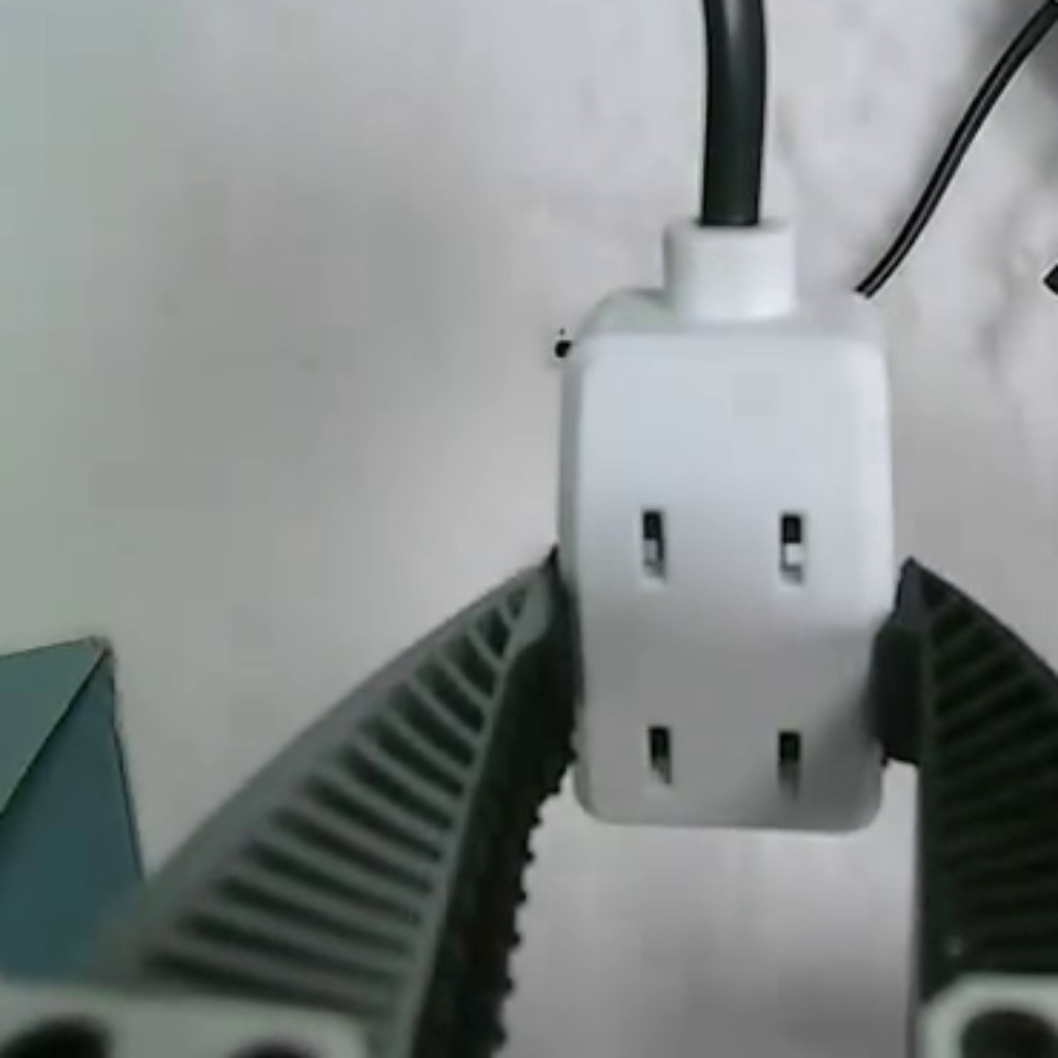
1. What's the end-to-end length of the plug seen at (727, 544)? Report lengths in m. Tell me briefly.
Roughly 0.054 m.
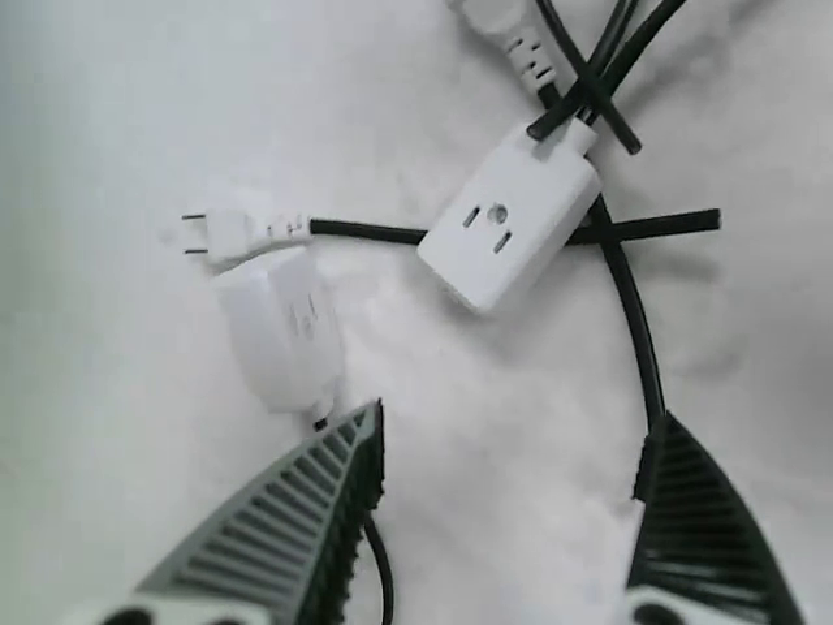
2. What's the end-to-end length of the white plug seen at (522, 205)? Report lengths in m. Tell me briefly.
Roughly 0.052 m.
